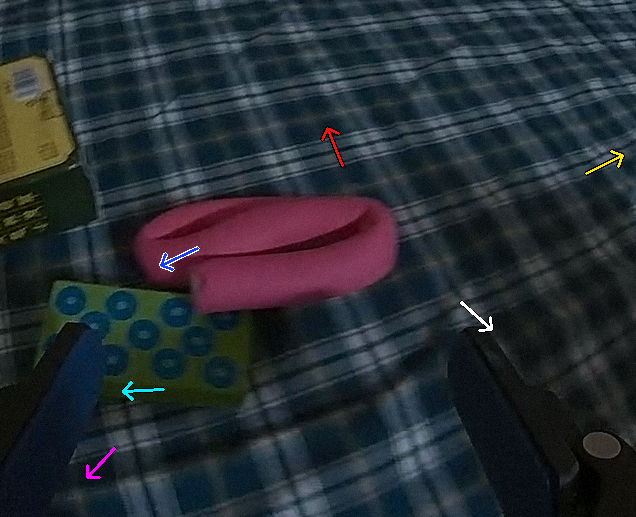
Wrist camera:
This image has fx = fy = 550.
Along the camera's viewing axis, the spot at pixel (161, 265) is 15.9 cm out.
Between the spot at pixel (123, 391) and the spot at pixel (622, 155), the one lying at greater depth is the spot at pixel (622, 155).
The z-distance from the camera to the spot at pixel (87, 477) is 13.8 cm.
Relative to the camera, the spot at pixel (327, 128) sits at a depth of 22.4 cm.
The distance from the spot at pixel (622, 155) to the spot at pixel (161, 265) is 22.7 cm.
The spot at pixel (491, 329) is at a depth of 18.5 cm.
